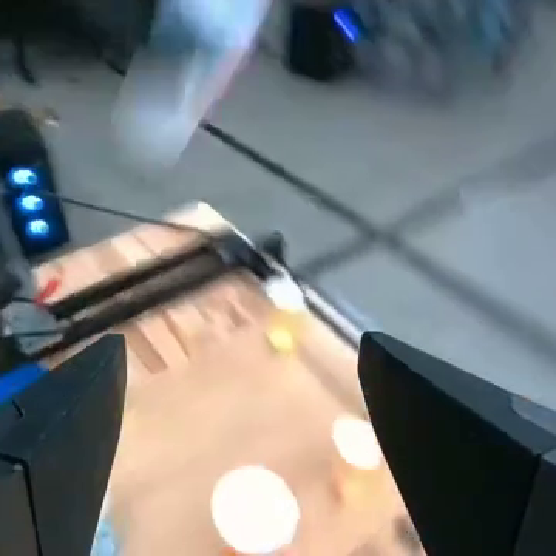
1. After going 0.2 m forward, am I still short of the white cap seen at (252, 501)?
No.
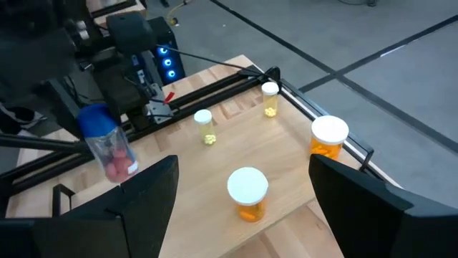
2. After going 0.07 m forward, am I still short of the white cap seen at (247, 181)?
Yes.
